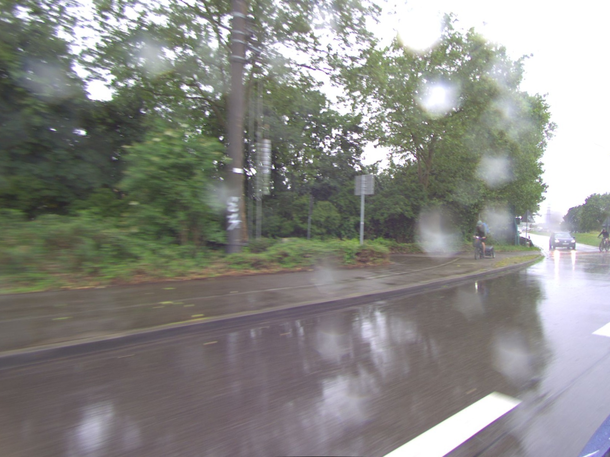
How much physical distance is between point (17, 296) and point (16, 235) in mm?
2275

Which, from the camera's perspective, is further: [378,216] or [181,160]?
[378,216]

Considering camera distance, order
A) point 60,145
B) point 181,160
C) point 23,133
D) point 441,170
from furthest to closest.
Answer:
point 441,170 → point 60,145 → point 23,133 → point 181,160

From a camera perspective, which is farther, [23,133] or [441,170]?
[441,170]

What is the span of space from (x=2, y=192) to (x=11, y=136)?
4.06 metres

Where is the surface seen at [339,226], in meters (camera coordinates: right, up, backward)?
(2.14, 0.11, -23.36)

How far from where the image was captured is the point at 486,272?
11.8 meters

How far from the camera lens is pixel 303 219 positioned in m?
20.1

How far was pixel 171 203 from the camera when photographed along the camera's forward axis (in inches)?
407

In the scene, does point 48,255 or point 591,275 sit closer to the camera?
point 48,255

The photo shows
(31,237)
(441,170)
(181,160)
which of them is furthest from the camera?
(441,170)

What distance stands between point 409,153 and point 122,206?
942 inches

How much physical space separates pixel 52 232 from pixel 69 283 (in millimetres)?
1395

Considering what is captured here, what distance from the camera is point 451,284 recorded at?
993 cm

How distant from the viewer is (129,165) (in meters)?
9.68

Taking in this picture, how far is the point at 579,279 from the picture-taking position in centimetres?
1075

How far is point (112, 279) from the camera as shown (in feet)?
27.7

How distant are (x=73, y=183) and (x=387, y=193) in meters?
16.5

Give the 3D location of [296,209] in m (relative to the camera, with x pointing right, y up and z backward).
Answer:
(-0.49, 1.12, -23.26)

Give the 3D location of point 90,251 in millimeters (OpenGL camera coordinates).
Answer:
(-5016, -516, -9133)

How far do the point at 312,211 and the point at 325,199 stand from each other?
146 inches

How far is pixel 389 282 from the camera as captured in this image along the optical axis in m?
9.17

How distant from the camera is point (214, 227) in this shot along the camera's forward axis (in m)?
10.6
